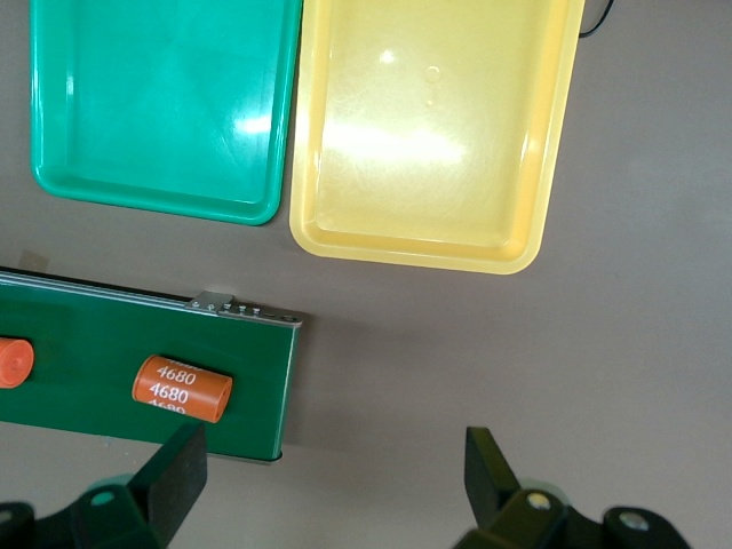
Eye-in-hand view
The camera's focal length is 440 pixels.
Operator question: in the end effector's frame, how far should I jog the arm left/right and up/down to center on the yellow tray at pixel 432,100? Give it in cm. In gripper coordinates, pointing the fingers straight at the yellow tray at pixel 432,100 calls for a shift of 8.0 cm to the right and 20.7 cm up.
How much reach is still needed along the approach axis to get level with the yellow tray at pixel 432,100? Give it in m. Something like 0.321 m.
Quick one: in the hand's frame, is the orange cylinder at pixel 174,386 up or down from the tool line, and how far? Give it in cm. The TCP, moving up or down in the end effector's frame to center on the orange cylinder at pixel 174,386, needs to go 7.6 cm down.
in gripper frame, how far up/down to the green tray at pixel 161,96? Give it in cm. The gripper's vertical error to the green tray at pixel 161,96, expressed in its own frame, is 21.0 cm up.
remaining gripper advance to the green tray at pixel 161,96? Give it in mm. Approx. 319 mm.
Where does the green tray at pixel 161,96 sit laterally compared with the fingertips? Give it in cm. Estimate: 20.0 cm to the left.
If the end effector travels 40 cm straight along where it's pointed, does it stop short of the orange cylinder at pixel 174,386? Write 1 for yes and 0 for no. 0
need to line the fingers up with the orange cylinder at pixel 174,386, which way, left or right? I'd say left.
